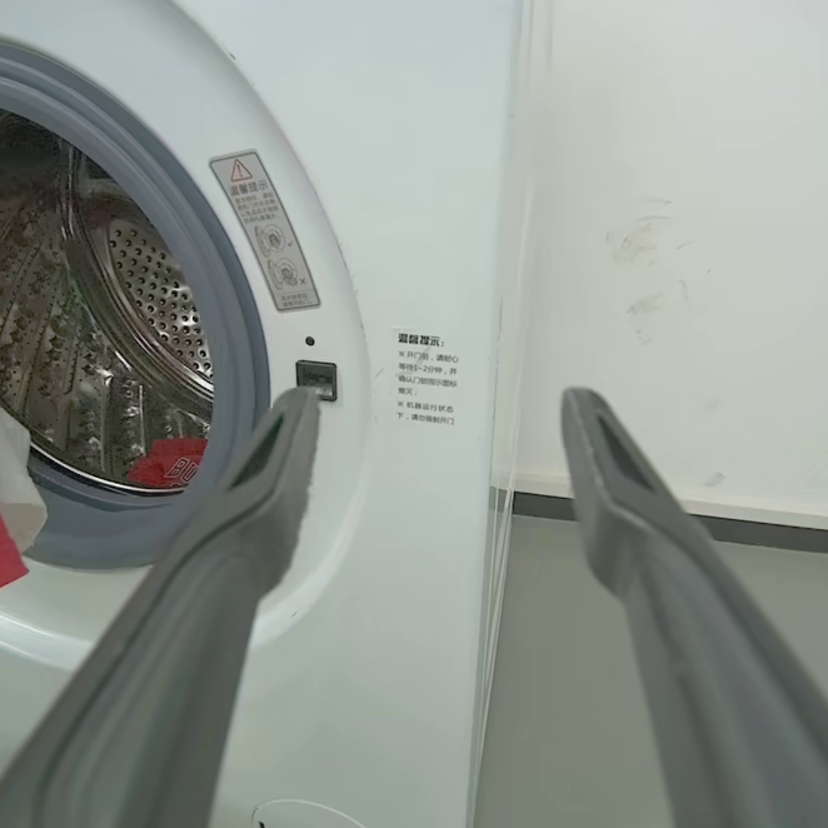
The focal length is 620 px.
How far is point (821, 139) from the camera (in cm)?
74.5
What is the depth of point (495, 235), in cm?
27.2
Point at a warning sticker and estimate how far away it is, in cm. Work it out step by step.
Pixel: (264, 235)
Opposite edges: (232, 155), (303, 308)
Apparent span = √((303 - 232)² + (308 - 155)²) = 169 px
Real span ≈ 8.2 cm
Depth = focal length · real span / apparent span = 620 · 8.2 / 169 = 30.1 cm
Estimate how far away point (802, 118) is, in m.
0.74
